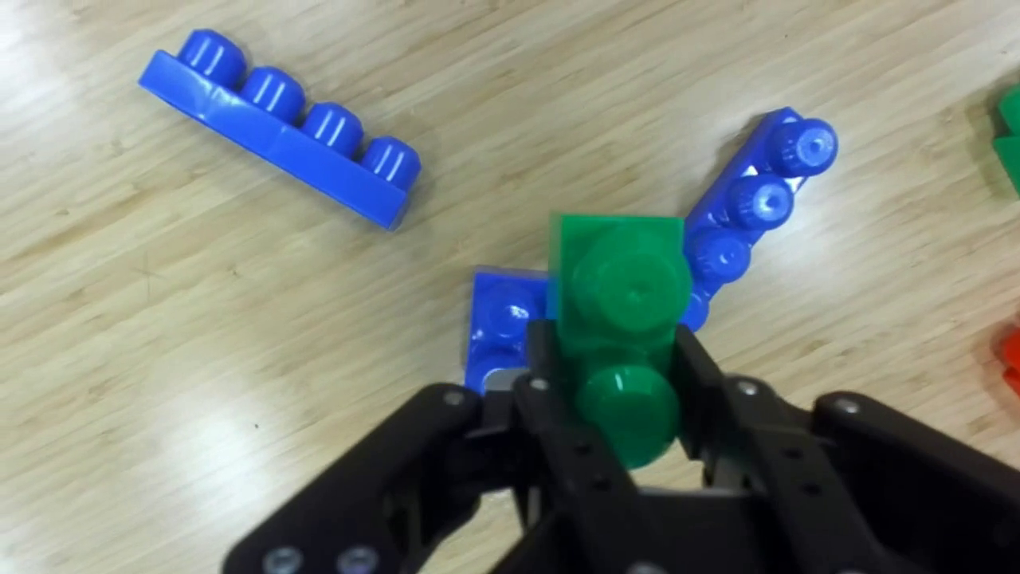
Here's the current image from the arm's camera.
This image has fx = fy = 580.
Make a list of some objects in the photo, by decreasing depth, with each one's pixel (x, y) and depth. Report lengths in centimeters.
blue toy block: [752, 196]; 27.0 cm
blue toy block: [261, 112]; 26.3 cm
blue toy block: [504, 300]; 25.5 cm

